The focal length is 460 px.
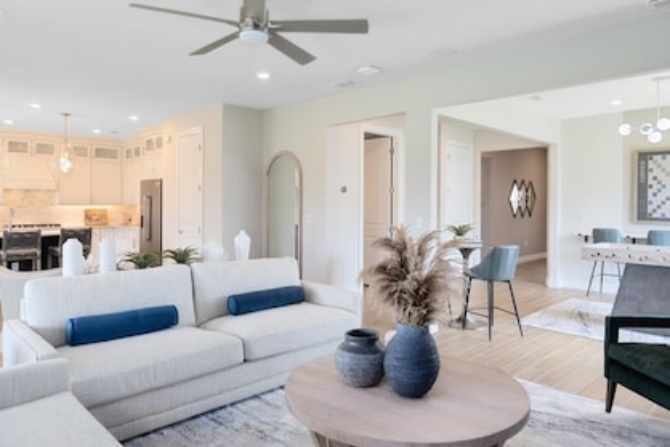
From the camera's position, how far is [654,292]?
465 cm

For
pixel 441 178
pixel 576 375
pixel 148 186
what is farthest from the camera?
pixel 148 186

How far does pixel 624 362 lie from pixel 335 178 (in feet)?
13.4

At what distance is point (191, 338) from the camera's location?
294 cm

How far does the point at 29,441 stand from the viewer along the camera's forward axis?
168 cm

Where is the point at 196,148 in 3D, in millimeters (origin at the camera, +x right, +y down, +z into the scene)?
(-2153, -1181, 7064)

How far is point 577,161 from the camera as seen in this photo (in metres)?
7.26

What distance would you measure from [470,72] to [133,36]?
312 cm

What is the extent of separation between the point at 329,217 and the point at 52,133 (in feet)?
20.8

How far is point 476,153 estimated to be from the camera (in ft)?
26.5

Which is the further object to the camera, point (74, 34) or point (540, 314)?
point (540, 314)

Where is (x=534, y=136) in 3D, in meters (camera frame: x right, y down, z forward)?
(3.01, -1.32, 6.84)

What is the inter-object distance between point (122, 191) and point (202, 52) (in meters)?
7.85

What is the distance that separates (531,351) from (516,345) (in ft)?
0.62

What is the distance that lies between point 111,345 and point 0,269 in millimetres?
1898

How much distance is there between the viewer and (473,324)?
16.7ft

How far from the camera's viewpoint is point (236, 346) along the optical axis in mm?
2977

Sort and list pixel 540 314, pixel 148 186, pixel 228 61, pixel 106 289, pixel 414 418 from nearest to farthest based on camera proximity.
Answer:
pixel 414 418 < pixel 106 289 < pixel 228 61 < pixel 540 314 < pixel 148 186

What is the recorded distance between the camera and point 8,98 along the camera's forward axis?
5960mm

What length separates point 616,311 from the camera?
493 cm

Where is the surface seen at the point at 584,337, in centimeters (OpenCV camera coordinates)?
(251, 114, 464)

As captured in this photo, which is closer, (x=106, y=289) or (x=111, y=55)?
(x=106, y=289)
